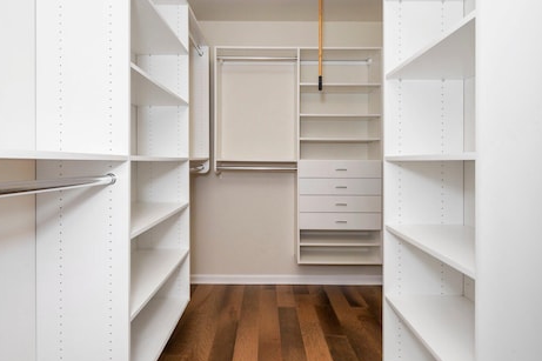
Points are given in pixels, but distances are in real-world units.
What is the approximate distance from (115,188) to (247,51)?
7.23ft

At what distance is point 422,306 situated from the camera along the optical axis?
1.62 m

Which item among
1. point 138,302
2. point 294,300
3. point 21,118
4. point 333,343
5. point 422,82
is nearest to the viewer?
point 21,118

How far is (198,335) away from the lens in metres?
2.24

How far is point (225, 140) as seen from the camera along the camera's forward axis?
10.8 ft

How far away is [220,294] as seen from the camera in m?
3.00

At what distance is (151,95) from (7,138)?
0.97m

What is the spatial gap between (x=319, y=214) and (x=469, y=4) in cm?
176

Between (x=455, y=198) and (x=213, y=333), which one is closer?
(x=455, y=198)

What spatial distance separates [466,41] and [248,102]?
2228mm

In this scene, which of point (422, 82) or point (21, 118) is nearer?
point (21, 118)

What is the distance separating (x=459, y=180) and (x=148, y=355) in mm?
1528

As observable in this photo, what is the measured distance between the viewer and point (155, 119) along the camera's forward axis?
2313 millimetres

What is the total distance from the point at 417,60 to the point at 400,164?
1.53ft

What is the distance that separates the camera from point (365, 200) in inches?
120

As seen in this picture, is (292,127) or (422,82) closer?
(422,82)

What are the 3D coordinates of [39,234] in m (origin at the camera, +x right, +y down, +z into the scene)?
(-0.77, 0.18, 1.19)

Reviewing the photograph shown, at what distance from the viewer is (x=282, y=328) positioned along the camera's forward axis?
239cm

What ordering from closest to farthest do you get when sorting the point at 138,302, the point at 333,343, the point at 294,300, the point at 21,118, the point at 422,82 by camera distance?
the point at 21,118, the point at 138,302, the point at 422,82, the point at 333,343, the point at 294,300

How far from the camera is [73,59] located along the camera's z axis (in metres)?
1.18

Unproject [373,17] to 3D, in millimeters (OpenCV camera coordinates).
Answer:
(839, -1363, 3246)

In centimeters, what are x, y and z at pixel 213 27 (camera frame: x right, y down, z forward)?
(-51, -133, 326)

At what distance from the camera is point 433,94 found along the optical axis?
171 centimetres
